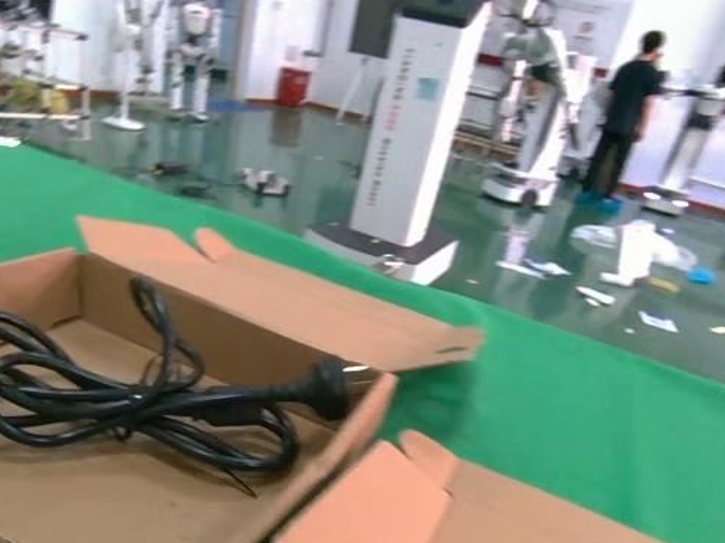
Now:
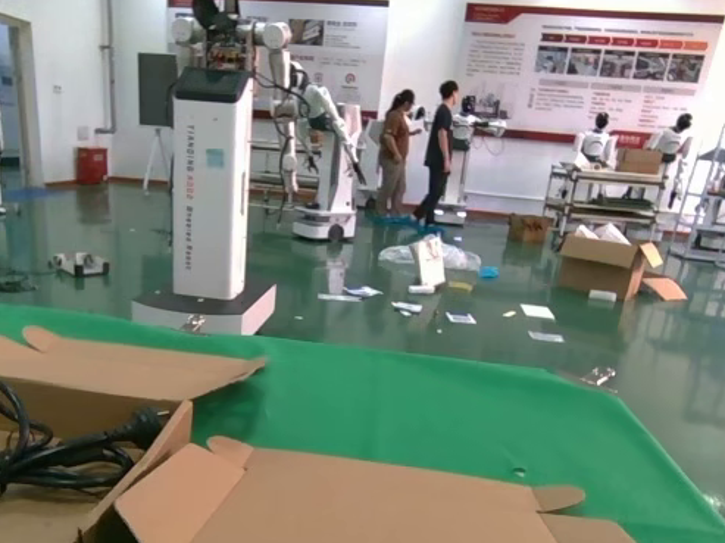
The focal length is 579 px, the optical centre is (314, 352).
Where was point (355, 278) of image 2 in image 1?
[537, 252]
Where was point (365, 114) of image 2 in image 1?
[594, 70]
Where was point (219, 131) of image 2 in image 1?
[440, 59]
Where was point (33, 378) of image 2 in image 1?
[194, 293]
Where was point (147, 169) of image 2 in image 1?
[345, 100]
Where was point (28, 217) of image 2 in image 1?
[225, 128]
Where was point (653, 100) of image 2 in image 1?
out of view
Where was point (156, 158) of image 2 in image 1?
[357, 89]
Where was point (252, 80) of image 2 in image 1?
[489, 4]
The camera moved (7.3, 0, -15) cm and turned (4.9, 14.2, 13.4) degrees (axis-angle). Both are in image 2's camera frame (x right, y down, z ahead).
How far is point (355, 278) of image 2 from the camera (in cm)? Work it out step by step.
Same point in image 1: (537, 252)
Lens distortion: small
Corrected for the turn = (537, 252) rotated by (-4.9, -14.2, -13.4) degrees = (362, 277)
Shift in x = 362 - 355 = 7 px, too small to triangulate
Estimated depth ≈ 434.8 cm
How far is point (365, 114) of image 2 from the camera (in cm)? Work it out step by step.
Same point in image 1: (594, 70)
Lens distortion: small
Corrected for the turn = (594, 70) rotated by (-4.9, -14.2, -13.4) degrees = (369, 110)
Shift in x = 369 - 365 = 4 px, too small to triangulate
Estimated depth ≈ 661.2 cm
